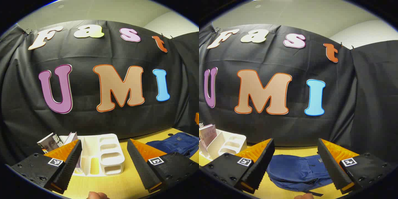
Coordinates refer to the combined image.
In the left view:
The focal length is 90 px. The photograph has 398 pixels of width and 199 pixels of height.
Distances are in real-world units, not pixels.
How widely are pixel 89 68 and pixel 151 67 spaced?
0.463 metres

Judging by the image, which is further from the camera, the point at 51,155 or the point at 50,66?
the point at 50,66

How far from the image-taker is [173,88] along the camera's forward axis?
1.902 ft

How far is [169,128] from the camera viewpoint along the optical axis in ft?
2.184

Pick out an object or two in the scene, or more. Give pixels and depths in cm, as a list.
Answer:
- white bookshelf (104, 155): 31.7 cm

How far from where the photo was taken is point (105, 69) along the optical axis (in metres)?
0.476

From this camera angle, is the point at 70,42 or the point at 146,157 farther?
the point at 70,42

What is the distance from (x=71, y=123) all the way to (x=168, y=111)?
2.633ft

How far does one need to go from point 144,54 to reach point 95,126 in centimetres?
70.2

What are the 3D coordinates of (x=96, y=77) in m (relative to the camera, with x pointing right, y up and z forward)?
(-0.021, 0.149, 0.507)

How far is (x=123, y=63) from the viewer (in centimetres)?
52.0

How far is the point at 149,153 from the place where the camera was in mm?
76

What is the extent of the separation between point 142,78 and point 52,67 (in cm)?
62.1

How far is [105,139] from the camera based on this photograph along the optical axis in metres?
0.447

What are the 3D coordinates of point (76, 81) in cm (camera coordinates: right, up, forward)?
(-13.6, 12.1, 50.9)

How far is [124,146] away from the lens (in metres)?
0.572

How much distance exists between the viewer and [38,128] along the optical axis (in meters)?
0.541
